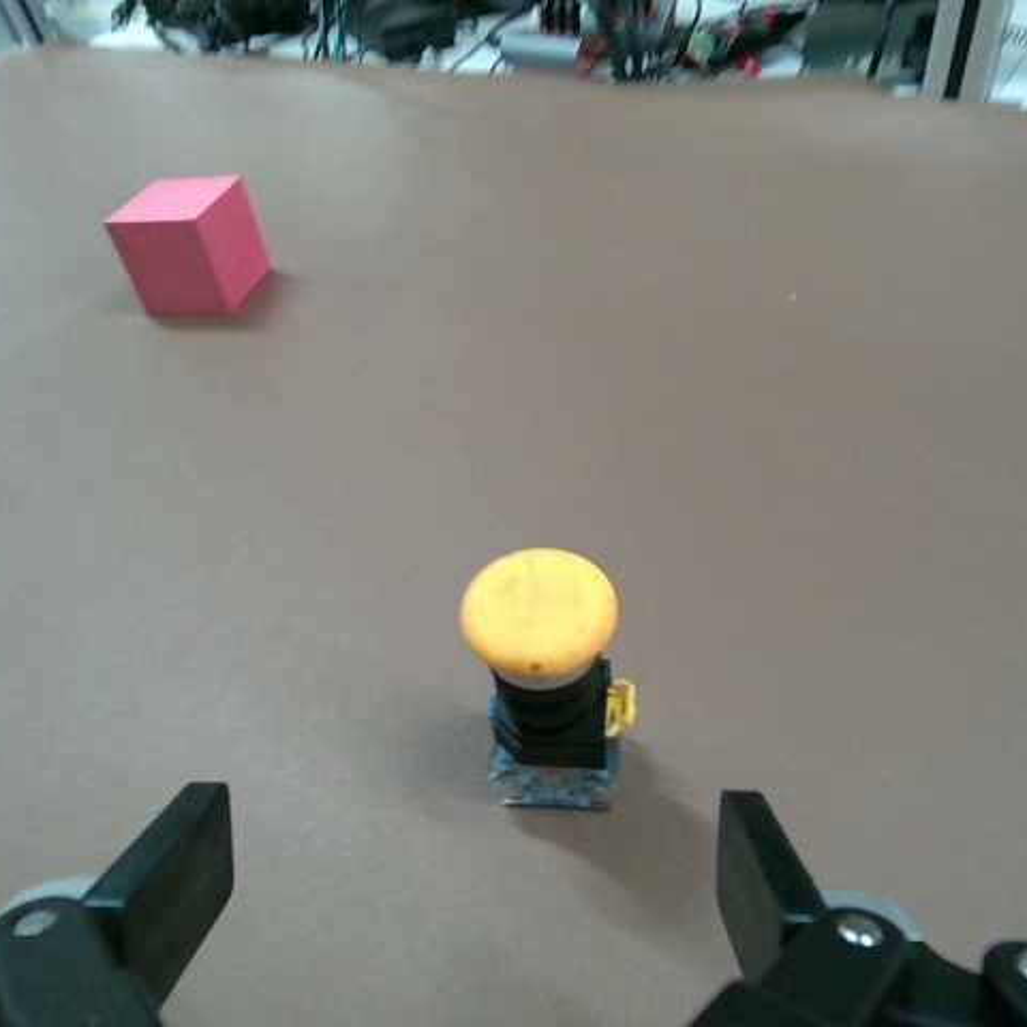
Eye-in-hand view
Would it be incorrect to say the yellow-orange cap at column 538, row 610 sits farther from the lens than the red cube at column 187, row 236?
yes

If this scene were split into depth-ordered layers for compositing, would the layer for the red cube at column 187, row 236 sit below the layer for the yellow-orange cap at column 538, row 610?
yes

If this picture were rotated 90 degrees counterclockwise, which of the red cube at column 187, row 236 or the yellow-orange cap at column 538, row 610 would be further left?
the red cube

Which way would a fan aimed from the yellow-orange cap at column 538, row 610 at the red cube at column 187, row 236 push the air, right or left as seen by the camera?
left

After swapping the positions of the red cube at column 187, row 236 and the yellow-orange cap at column 538, row 610 in an editor, which side of the yellow-orange cap at column 538, row 610 is the red cube at column 187, row 236 on, right or left?
right

If you could just squeeze the red cube at column 187, row 236 through an opening, would the yellow-orange cap at column 538, row 610 make it through that same opening?
yes

